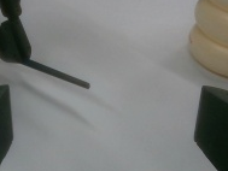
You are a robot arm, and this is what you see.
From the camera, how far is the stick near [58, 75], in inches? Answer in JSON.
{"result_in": 10.0}
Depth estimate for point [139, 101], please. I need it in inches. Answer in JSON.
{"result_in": 9.7}
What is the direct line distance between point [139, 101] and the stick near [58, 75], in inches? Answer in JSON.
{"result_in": 3.2}
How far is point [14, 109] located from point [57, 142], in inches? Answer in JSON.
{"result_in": 2.3}
